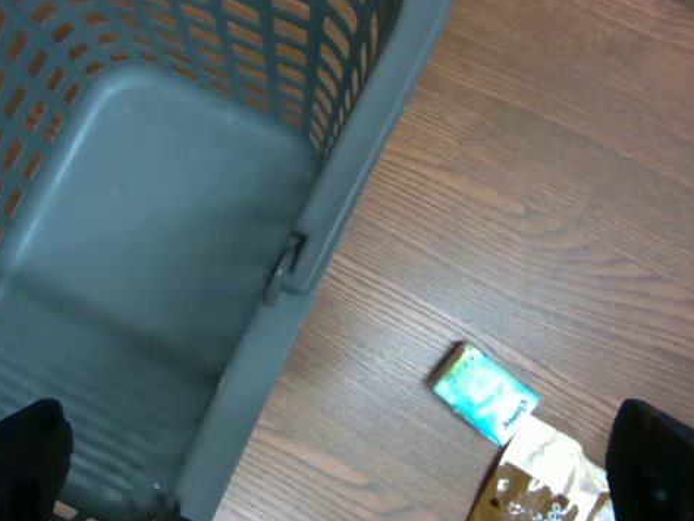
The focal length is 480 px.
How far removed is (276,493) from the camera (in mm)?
413

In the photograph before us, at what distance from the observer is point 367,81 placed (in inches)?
6.50

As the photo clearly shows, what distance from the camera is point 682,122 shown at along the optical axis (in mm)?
471

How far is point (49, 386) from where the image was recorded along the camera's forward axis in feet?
1.279

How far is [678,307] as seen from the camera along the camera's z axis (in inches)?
17.70

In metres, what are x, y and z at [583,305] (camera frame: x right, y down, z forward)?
(0.212, 0.041, 0.445)

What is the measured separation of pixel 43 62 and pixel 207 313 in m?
0.237

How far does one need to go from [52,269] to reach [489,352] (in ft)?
1.298

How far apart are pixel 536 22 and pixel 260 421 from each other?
1.511ft

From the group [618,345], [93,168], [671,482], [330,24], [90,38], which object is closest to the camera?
[671,482]

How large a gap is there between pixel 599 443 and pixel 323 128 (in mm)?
361

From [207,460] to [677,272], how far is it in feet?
1.511

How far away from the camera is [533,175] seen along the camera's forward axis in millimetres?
458

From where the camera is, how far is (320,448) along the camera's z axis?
1.374ft

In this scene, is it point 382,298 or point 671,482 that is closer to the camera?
point 671,482

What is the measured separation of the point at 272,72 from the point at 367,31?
144 mm

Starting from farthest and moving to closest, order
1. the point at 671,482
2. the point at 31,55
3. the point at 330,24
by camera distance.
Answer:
the point at 31,55
the point at 330,24
the point at 671,482

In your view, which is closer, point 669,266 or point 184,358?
point 184,358

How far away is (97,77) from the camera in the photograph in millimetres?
407

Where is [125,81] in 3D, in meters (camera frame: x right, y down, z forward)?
(-0.201, -0.163, 0.417)

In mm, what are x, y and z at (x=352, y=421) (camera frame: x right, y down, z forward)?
(4, 143, 423)

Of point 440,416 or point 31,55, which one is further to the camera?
point 440,416

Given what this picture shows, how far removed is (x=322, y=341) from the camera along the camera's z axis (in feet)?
1.409
